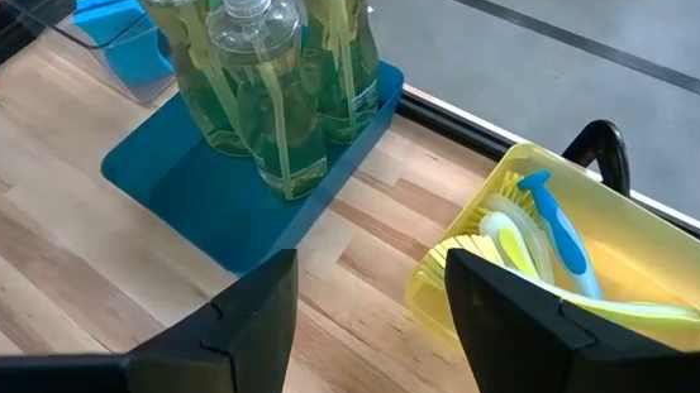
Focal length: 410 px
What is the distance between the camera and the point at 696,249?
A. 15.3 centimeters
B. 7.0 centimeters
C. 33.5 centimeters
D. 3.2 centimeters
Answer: C
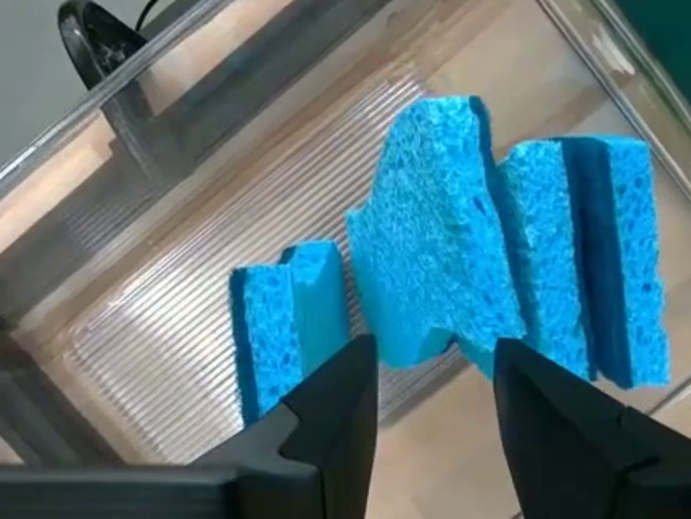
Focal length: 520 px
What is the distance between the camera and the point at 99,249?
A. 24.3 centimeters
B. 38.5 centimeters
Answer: A
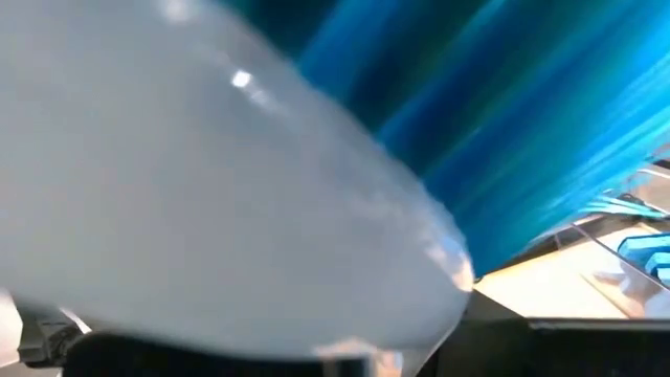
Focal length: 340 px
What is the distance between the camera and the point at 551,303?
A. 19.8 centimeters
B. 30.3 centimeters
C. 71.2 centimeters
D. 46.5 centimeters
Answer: D
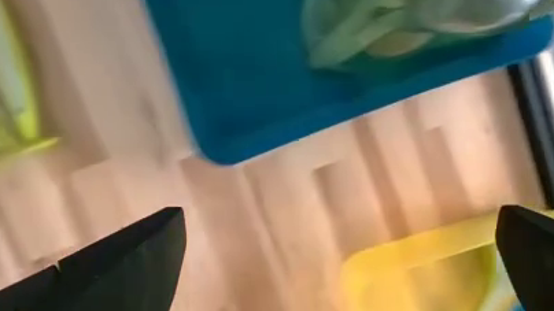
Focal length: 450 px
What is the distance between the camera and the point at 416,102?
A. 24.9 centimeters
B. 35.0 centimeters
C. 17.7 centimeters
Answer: B
